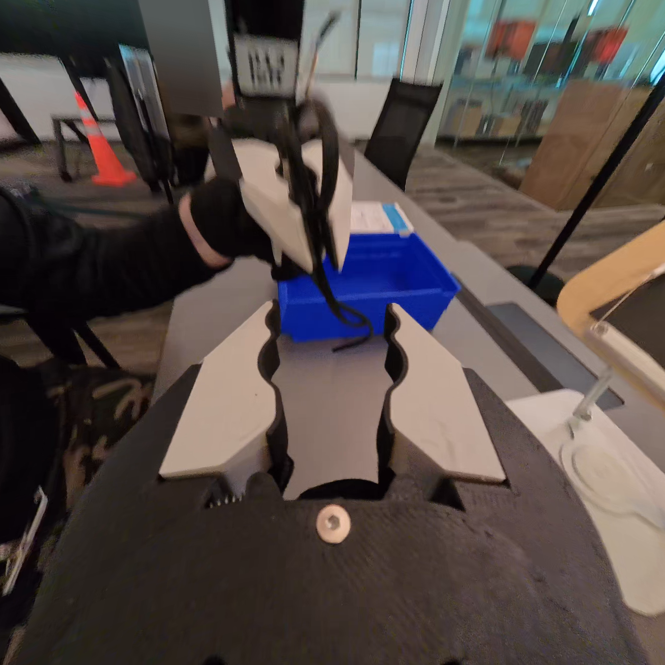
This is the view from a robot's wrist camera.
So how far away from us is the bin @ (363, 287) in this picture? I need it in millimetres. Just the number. 614
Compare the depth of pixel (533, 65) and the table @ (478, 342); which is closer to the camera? table @ (478, 342)
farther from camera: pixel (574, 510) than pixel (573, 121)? no
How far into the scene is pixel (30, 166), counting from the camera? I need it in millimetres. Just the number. 3140
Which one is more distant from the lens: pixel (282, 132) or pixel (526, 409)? pixel (526, 409)
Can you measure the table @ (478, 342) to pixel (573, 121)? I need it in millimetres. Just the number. 3267
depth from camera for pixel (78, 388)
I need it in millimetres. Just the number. 395
